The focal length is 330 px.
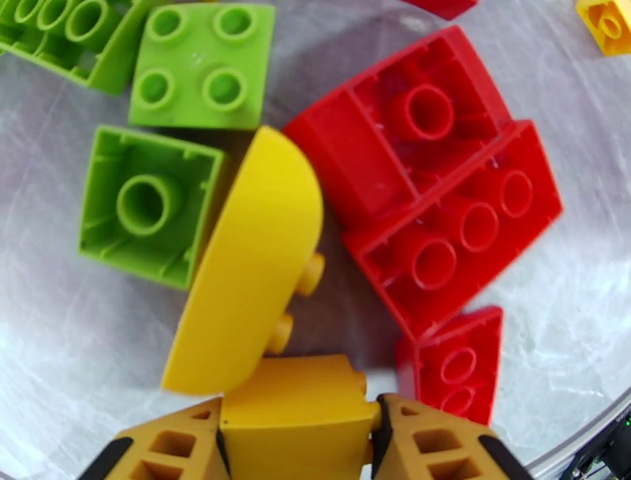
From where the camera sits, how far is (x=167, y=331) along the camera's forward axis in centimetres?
9.8

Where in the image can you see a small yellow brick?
(288, 391)

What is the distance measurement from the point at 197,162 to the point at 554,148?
0.13 metres

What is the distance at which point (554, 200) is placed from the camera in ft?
0.25

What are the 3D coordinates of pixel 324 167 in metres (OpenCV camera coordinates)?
(0.004, -0.018, 0.076)

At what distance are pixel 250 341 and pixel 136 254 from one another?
3.5 centimetres

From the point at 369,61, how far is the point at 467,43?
0.098 ft

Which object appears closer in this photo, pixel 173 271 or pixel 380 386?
pixel 173 271

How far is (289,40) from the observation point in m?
0.08

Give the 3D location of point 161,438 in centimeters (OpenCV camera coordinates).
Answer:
(-3.6, 4.8, 6.6)

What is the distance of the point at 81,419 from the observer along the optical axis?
105 millimetres

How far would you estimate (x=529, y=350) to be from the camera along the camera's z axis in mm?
119

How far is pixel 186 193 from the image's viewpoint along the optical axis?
7.9 centimetres

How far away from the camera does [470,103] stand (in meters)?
0.07

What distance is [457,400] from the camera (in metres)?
0.09

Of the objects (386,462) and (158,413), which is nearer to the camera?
(386,462)

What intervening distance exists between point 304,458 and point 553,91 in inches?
6.06

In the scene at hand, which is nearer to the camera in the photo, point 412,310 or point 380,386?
point 412,310
